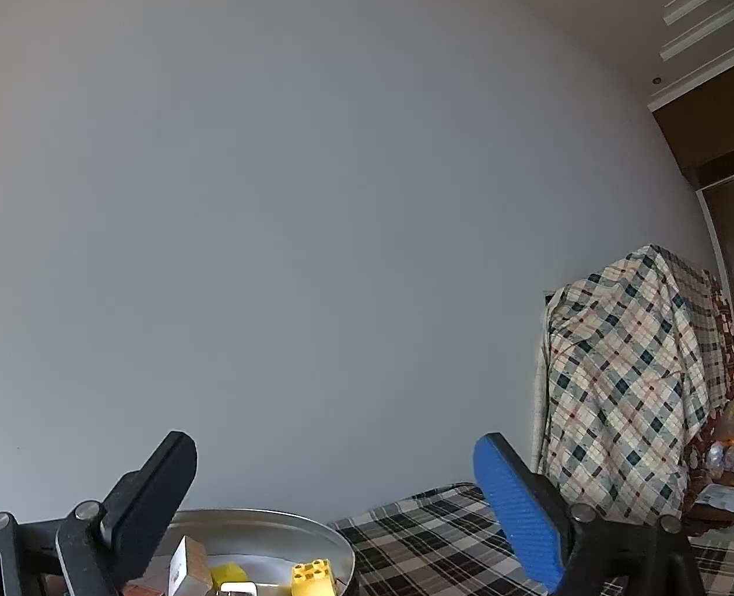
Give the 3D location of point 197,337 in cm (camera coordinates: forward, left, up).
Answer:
(38.8, 20.0, -4.4)

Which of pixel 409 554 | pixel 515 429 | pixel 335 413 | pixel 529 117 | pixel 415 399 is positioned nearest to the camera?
pixel 409 554

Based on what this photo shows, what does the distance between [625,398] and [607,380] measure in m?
0.049

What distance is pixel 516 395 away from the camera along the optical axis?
0.571 metres

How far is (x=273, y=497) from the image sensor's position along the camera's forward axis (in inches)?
14.96

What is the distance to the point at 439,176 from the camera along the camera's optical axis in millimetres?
583

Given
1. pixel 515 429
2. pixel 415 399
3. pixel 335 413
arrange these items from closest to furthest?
pixel 335 413 → pixel 415 399 → pixel 515 429

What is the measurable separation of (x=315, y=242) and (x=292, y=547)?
1.210 ft

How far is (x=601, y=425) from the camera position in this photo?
487mm

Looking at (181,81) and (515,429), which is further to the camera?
(515,429)

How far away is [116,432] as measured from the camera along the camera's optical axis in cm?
32.1

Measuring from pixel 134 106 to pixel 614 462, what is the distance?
94.1 centimetres

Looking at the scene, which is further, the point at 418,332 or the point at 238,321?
the point at 418,332

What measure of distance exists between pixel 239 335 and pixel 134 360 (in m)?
0.135

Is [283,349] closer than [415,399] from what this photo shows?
Yes

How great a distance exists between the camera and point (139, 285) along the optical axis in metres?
0.369

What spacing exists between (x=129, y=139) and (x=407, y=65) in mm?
521

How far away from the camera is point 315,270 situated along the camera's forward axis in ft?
1.522

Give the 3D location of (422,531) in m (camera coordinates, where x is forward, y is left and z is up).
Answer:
(0.358, -0.073, -0.274)

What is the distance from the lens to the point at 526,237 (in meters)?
0.654

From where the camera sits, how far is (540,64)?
0.849m

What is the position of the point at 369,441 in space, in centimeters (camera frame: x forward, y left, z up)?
(44.8, -0.6, -19.0)

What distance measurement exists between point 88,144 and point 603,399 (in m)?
0.907
